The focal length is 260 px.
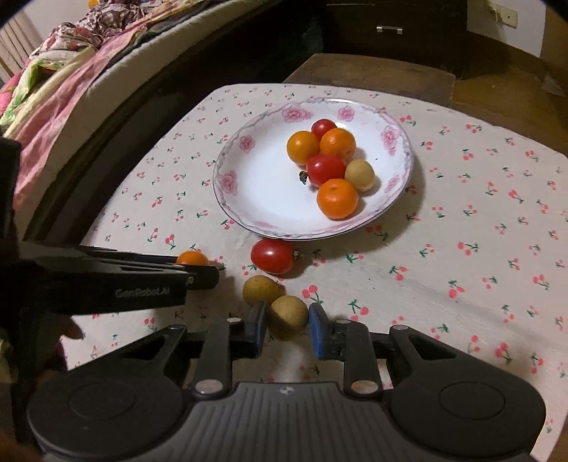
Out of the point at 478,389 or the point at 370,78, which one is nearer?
the point at 478,389

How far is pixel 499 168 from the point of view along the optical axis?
0.202 meters

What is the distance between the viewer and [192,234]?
0.259 m

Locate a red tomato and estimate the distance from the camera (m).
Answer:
[272, 256], 0.200 m

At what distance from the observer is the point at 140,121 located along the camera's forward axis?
35.9 centimetres

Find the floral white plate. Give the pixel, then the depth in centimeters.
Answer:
[249, 199], 24.5 centimeters

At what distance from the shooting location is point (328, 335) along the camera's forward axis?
10.1 centimetres

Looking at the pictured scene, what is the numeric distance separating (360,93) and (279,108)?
0.114 metres

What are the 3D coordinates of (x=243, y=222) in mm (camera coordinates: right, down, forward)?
(-34, -20, 208)

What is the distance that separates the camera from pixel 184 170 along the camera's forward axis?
31.1cm

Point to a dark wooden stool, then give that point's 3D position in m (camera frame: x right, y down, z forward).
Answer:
(369, 73), at (0.137, -0.284, 0.351)

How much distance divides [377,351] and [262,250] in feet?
0.438

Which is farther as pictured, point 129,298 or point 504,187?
point 504,187

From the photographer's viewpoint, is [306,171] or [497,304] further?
[306,171]

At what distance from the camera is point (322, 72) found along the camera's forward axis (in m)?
0.380

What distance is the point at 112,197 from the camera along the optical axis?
1.082 ft

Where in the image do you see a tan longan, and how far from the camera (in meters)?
(288, 317), 0.137 meters

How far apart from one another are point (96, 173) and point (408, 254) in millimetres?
426

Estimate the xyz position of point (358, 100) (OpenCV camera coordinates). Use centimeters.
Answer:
(9.1, -18.5, 28.8)

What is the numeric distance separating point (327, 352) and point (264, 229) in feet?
0.402

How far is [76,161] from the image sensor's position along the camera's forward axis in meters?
0.292
